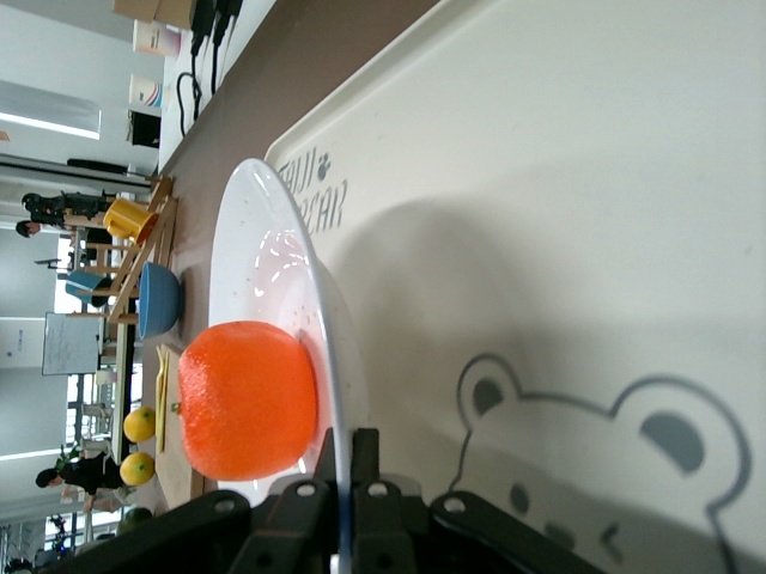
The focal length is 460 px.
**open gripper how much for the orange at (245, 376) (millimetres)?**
about 57 mm

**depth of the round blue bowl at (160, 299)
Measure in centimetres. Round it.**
about 74 cm

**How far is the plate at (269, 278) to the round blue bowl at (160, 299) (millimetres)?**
about 566 mm

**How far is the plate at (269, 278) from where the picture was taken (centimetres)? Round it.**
about 25 cm

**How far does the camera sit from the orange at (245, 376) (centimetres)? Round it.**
about 19 cm

